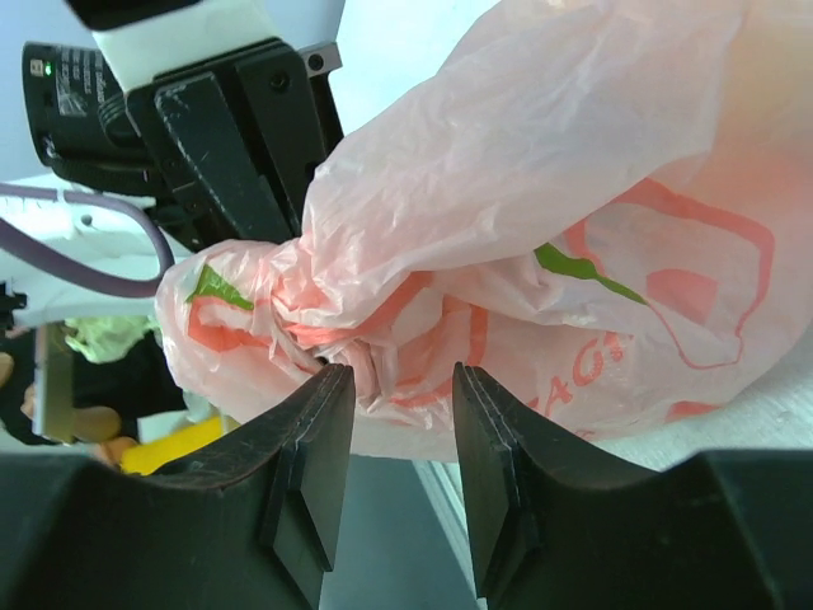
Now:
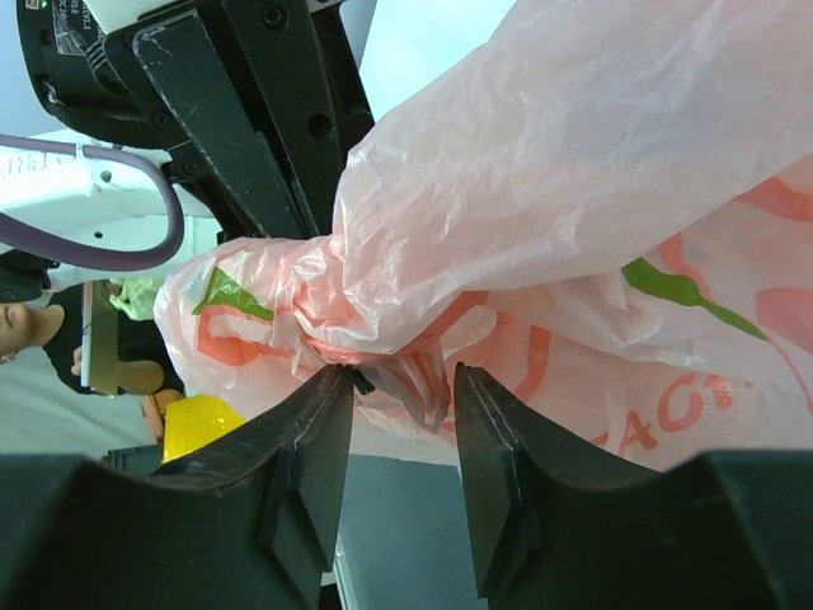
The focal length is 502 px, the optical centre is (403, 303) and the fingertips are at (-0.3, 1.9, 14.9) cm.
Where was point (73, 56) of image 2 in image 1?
[73, 115]
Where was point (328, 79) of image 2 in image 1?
[322, 132]
